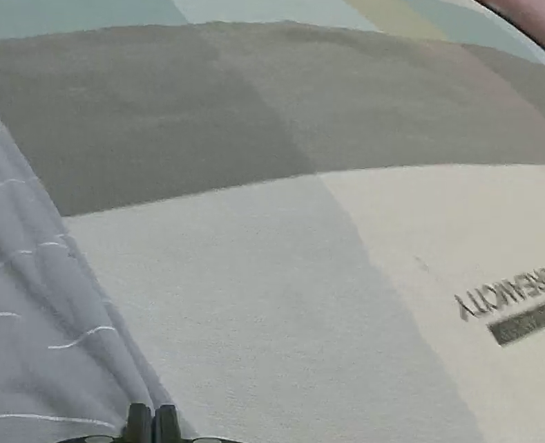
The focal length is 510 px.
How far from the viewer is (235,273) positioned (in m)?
0.233

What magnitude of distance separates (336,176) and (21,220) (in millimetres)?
182

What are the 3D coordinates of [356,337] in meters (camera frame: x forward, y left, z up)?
(0.224, -0.039, -0.051)

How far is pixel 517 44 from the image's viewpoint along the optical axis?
73.5cm

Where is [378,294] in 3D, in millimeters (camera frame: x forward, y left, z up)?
(247, -53, -34)

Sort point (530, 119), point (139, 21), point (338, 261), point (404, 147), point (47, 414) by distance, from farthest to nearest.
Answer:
1. point (530, 119)
2. point (139, 21)
3. point (404, 147)
4. point (338, 261)
5. point (47, 414)

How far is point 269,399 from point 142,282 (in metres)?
0.075

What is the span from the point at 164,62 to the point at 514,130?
1.073 feet

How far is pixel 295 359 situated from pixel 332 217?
0.096 m

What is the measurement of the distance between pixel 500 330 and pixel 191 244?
0.560 ft

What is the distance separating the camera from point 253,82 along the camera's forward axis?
37.7cm

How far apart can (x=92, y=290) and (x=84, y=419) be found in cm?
5.8

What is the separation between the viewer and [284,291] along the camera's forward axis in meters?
0.232

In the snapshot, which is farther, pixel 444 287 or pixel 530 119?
pixel 530 119

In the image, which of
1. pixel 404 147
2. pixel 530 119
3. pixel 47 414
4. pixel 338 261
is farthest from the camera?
pixel 530 119

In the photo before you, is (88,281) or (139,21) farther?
(139,21)

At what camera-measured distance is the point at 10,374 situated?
0.164 m

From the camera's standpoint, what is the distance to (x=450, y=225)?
307 millimetres

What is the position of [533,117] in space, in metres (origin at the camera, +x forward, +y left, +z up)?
(0.503, -0.290, 0.121)

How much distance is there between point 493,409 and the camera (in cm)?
21.6

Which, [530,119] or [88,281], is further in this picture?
[530,119]

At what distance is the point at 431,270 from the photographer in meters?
0.271

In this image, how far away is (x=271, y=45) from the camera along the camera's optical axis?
439mm
